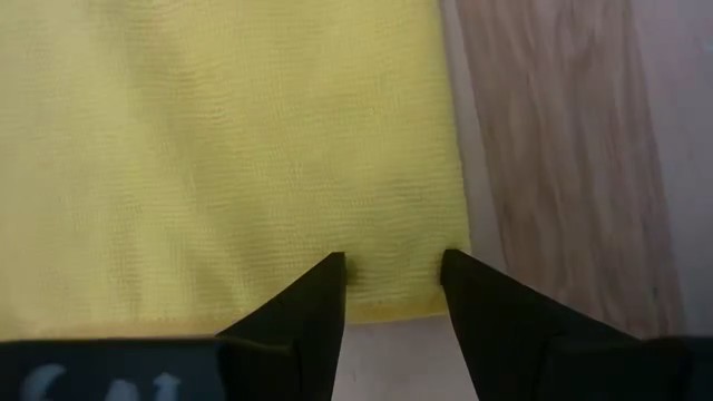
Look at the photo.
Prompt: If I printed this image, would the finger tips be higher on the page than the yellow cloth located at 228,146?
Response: No.

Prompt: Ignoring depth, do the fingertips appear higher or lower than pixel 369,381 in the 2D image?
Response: In the 2D image, the fingertips appear higher than pixel 369,381.

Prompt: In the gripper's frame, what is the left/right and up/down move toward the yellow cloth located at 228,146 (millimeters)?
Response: Shift 52 mm left and 34 mm up.

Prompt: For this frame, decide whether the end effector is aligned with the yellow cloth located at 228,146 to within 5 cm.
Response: No

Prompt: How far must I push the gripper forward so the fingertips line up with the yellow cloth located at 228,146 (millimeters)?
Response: It's 17 mm.

